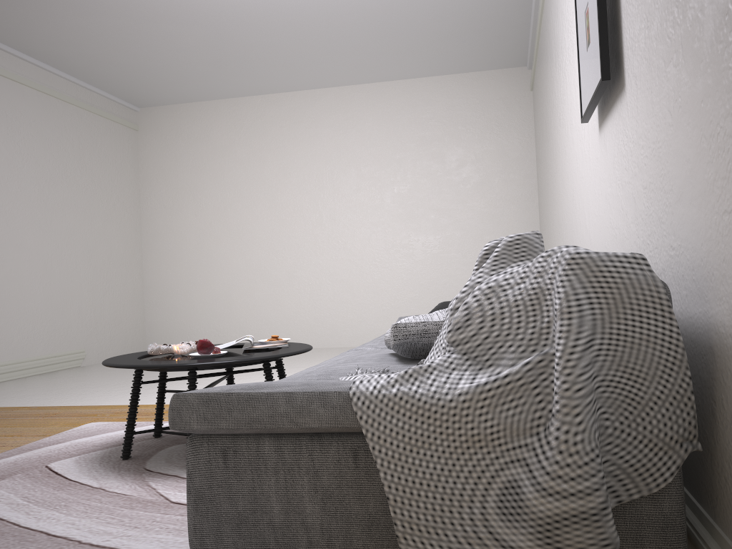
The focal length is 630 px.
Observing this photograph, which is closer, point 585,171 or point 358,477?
point 358,477

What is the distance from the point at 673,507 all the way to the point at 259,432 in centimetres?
86

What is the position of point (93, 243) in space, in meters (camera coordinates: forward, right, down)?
(7.30, -3.44, -0.37)

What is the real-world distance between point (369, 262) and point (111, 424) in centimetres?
450

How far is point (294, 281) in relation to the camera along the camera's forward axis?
7903 mm

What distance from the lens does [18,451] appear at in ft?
9.88

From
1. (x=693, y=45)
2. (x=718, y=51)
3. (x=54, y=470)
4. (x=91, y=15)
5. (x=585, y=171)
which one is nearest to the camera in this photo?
(x=718, y=51)

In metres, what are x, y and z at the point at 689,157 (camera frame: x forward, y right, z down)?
(1.38, 0.65, -0.26)

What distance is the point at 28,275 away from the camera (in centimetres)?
628

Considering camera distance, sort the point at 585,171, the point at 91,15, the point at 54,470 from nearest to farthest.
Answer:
the point at 54,470
the point at 585,171
the point at 91,15

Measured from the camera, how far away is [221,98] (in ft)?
26.4

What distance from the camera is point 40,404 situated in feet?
14.9

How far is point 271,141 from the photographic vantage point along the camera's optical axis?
7.97m

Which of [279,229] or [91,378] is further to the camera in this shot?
[279,229]

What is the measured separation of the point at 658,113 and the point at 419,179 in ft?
19.9

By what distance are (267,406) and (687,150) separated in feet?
3.51

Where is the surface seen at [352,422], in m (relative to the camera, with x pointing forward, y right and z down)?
(1.32, -0.08, 0.31)

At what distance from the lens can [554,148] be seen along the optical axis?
4813mm

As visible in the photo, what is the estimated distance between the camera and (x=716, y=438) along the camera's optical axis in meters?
1.29

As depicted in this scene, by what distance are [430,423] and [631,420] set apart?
15.6 inches

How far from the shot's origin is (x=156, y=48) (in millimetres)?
6337

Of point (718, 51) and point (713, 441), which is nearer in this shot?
point (718, 51)

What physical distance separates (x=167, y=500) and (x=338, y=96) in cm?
638
